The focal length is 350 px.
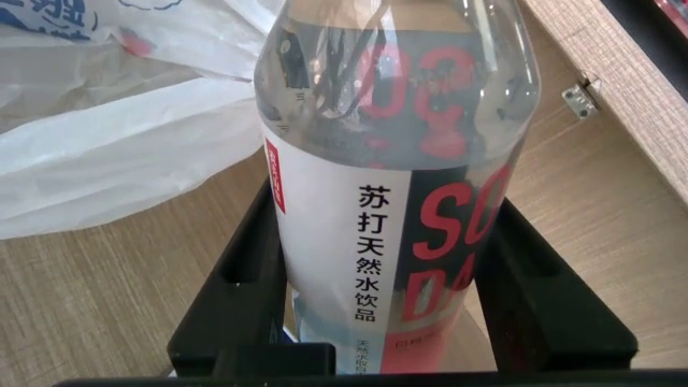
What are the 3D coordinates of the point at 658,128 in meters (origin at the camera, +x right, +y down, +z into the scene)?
(0.174, -0.034, 0.187)

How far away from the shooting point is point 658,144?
0.189 m

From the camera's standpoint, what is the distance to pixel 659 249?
0.916ft

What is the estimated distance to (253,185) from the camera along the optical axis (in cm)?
28.8

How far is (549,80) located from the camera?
0.908ft

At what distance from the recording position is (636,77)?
0.616 ft

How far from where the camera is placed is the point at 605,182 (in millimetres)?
286

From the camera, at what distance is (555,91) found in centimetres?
28.0

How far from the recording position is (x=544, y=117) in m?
0.300

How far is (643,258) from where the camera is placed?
29.0 centimetres
